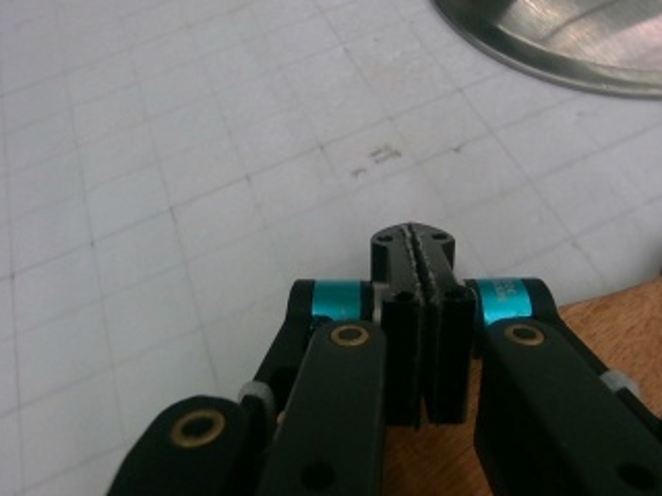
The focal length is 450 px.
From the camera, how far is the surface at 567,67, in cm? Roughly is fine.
About 13 cm.
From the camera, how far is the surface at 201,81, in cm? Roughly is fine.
About 16 cm.
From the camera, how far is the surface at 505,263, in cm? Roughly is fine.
About 11 cm.
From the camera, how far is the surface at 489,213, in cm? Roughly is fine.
About 12 cm.
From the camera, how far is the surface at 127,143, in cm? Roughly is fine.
About 15 cm.
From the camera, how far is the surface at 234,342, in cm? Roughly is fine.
About 11 cm.
